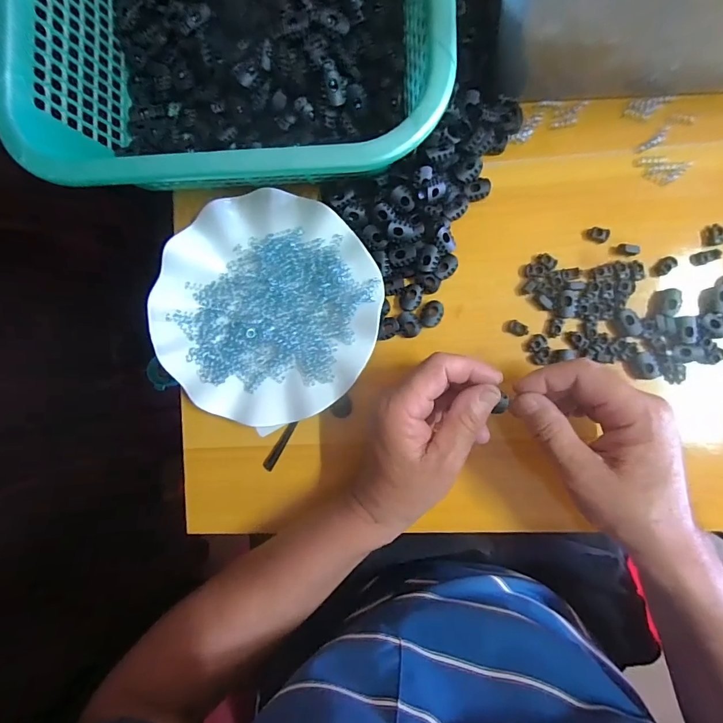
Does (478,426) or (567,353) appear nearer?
(478,426)

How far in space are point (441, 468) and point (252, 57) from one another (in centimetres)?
32.4

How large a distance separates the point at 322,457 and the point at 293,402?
2.13 inches

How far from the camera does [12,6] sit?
280 mm

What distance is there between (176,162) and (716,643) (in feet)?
1.45

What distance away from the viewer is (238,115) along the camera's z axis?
13.02 inches

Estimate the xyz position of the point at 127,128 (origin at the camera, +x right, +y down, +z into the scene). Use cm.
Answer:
(-20.2, -20.1, 36.1)

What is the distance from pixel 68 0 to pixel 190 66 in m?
0.09

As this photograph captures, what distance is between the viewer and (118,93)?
1.166 feet

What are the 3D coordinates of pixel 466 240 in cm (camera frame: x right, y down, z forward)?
(8.4, -9.7, 33.5)

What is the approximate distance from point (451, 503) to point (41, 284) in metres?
0.55

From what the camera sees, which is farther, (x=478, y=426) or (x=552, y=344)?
(x=552, y=344)

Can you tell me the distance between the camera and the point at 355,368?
329mm

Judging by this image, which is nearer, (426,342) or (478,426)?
(478,426)

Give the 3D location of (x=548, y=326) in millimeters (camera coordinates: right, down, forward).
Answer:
(149, -28, 332)

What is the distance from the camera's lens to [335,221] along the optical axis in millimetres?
331

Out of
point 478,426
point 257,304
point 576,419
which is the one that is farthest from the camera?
point 257,304

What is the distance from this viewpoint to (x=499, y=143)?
33.0 centimetres

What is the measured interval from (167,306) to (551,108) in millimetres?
348

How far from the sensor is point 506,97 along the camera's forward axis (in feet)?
1.06

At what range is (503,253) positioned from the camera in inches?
13.25

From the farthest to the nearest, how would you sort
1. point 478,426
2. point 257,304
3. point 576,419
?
1. point 257,304
2. point 576,419
3. point 478,426

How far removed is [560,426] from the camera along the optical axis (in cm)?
26.2
